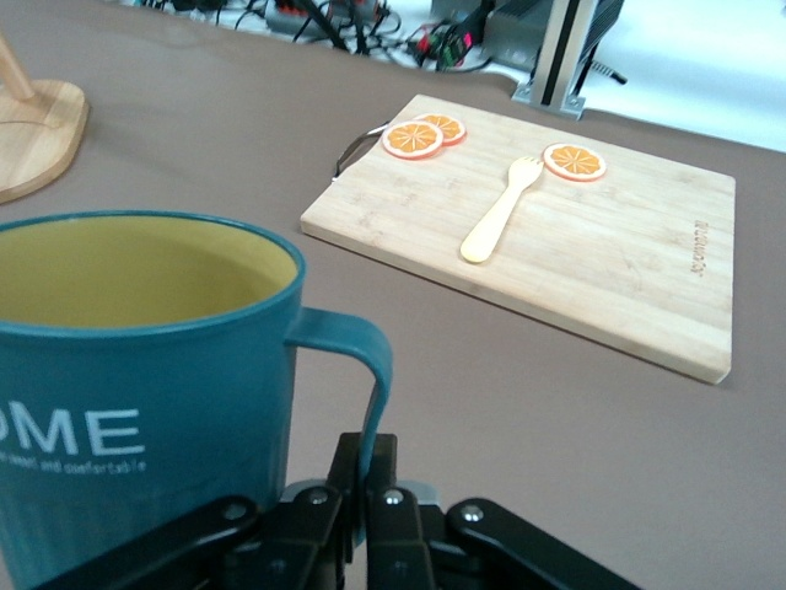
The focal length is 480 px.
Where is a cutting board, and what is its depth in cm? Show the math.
Position in the image: (577, 232)
Edges: (351, 143), (732, 285)
Apparent size = √((732 − 351)² + (285 − 143)²) = 407 px
Actual size ≈ 35.6 cm
Depth = focal length × actual size ÷ apparent size = 480 × 35.6 ÷ 407 = 42.0 cm
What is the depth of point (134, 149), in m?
0.474
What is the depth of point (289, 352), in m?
0.112
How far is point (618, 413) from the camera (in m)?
0.303
